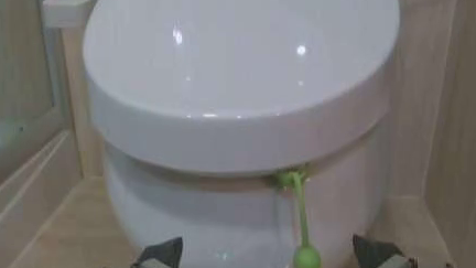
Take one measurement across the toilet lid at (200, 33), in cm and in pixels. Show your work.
Physical size ≈ 30.9 cm
Edge pixels: (86, 33), (397, 33)
Size in the image = 397 − 86 = 311 px
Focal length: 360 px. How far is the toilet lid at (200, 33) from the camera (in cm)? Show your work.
Distance from the camera = focal length × physical size ÷ size in the image = 360 × 30.9 ÷ 311 = 35.8 cm
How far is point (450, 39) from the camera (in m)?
0.858
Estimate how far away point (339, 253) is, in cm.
29.5
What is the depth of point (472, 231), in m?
0.778
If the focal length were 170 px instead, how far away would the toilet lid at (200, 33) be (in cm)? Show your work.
Distance from the camera = focal length × physical size ÷ size in the image = 170 × 30.9 ÷ 311 = 16.9 cm
